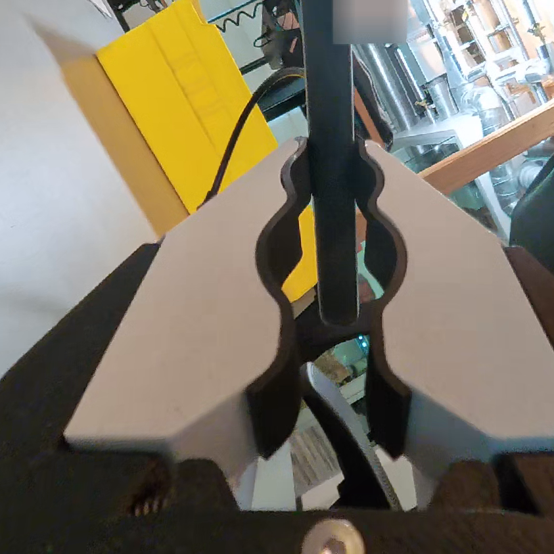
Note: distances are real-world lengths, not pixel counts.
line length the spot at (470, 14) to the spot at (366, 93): 333.9 cm.
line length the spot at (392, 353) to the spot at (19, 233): 15.4 cm.
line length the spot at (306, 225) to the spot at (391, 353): 40.8 cm.
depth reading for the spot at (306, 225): 47.9 cm.
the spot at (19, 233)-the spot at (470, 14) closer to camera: The spot at (19, 233).
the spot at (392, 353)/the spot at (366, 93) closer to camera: The spot at (392, 353).
